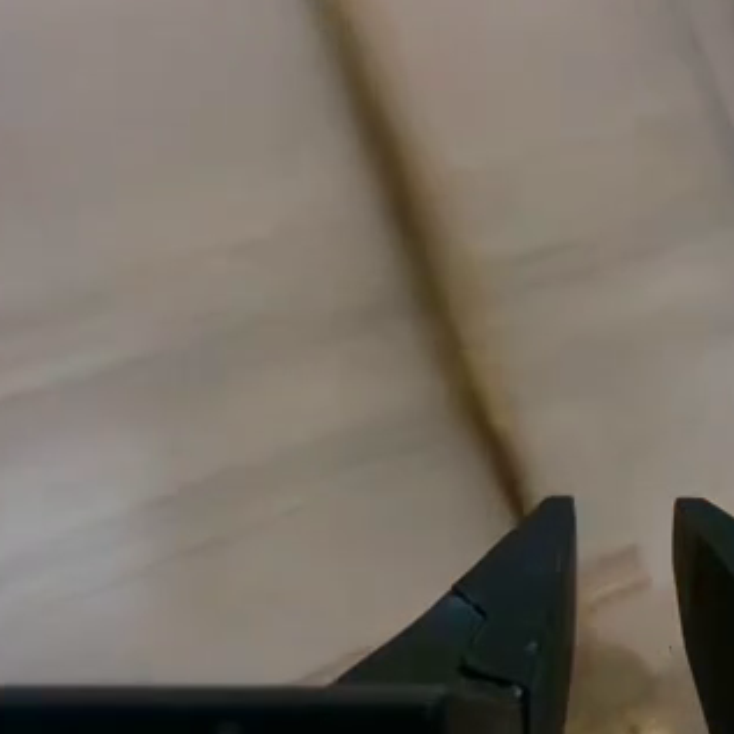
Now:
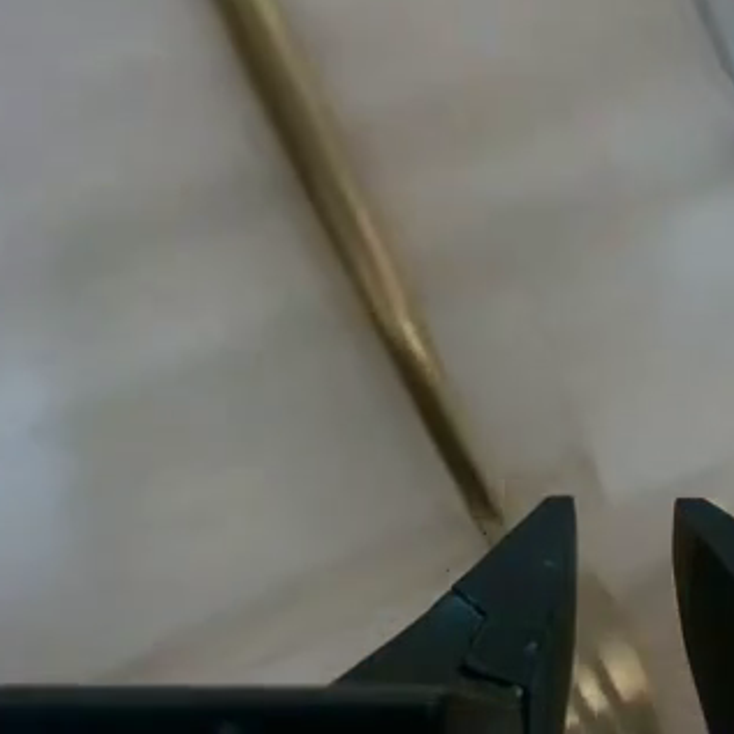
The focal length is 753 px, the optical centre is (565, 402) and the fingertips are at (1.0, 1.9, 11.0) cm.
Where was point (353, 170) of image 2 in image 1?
[467, 294]
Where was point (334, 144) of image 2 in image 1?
[458, 268]
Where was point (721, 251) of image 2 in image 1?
out of view
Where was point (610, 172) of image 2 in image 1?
[670, 309]
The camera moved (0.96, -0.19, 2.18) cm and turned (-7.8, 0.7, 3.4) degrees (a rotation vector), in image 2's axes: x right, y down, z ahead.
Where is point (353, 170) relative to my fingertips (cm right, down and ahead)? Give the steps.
Same point in image 1: (467, 294)
Lens distortion: small
With the camera's turn undone = (467, 294) rotated by (7.8, -0.7, -3.4) degrees = (445, 193)
Parallax in x = 445 - 353 = 92 px
Pixels from centre = 445 - 565 = -120 px
Depth = (focal length * move right - pixels from centre * move ahead) / parallax = (753 * 0.96 - (-120) * 2.18) / 92 = (722.88 - (-261.6)) / 92 = 984.48 / 92 = 10.7 cm
Right of the camera = (x - centre x) * depth / focal length = (353 - 565) * 10.7 / 753 = -3.0 cm
Down from the camera = (y - centre y) * depth / focal length = (170 - 402) * 10.7 / 753 = -3.3 cm
Offset = (right, down, depth) - fingertips = (-3.0, -3.3, 10.7) - (1.0, 1.9, 11.0) = (-4.0, -5.2, -0.3) cm
Between the fingers? no
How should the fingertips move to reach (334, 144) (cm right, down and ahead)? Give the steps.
Same point in image 1: (458, 268)
Lens distortion: small
With the camera's turn undone = (458, 268) rotated by (7.8, -0.7, -3.4) degrees = (434, 166)
Parallax in x = 434 - 334 = 100 px
Pixels from centre = 434 - 565 = -131 px
Depth = (focal length * move right - pixels from centre * move ahead) / parallax = (753 * 0.96 - (-131) * 2.18) / 100 = (722.88 - (-285.58)) / 100 = 1008.46 / 100 = 10.1 cm
Right of the camera = (x - centre x) * depth / focal length = (334 - 565) * 10.1 / 753 = -3.1 cm
Down from the camera = (y - centre y) * depth / focal length = (144 - 402) * 10.1 / 753 = -3.5 cm
Offset = (right, down, depth) - fingertips = (-3.1, -3.5, 10.1) - (1.0, 1.9, 11.0) = (-4.1, -5.4, -0.9) cm
Between the fingers? no
